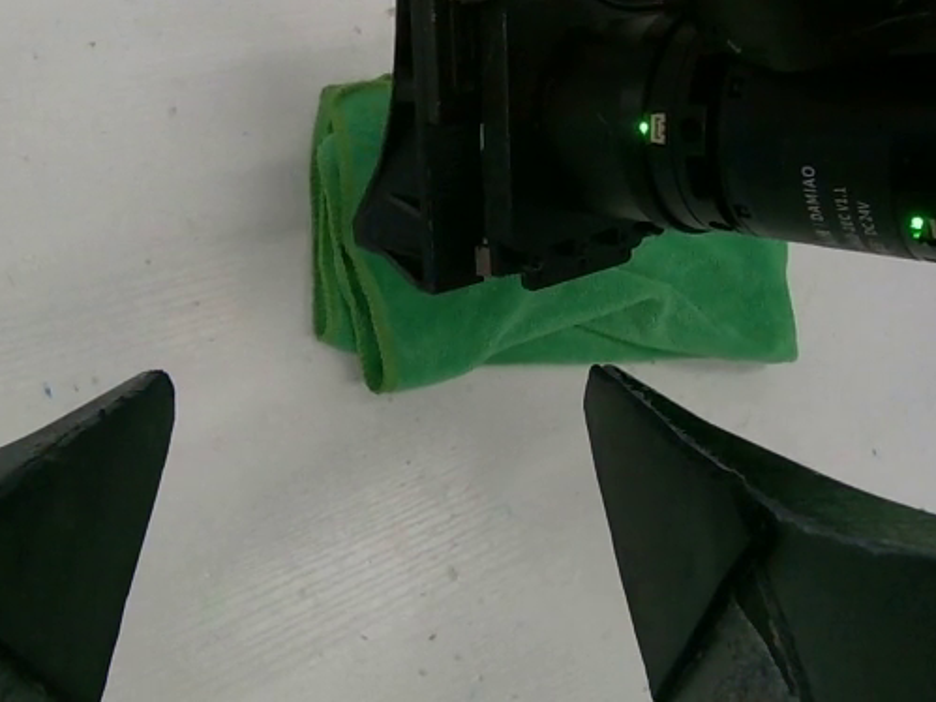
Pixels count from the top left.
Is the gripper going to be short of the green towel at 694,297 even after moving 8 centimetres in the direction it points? Yes
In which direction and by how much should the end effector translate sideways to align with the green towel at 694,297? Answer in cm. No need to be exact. From here, 16 centimetres right.
